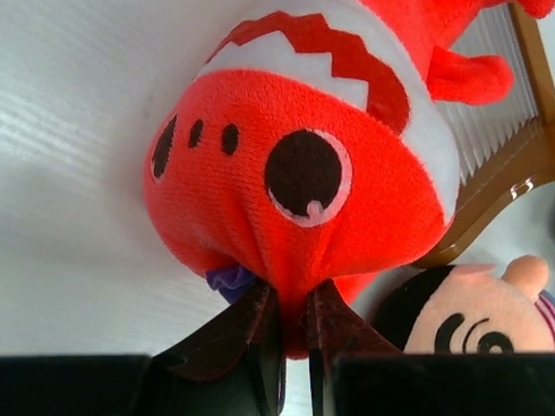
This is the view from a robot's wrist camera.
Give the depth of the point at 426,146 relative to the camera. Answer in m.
approximately 0.126m
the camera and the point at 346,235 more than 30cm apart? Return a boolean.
false
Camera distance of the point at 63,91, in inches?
approximately 7.8in
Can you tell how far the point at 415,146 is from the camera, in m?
approximately 0.122m
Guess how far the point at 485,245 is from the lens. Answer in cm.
approximately 33.8cm
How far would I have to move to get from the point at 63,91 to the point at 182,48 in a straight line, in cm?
approximately 5.8cm
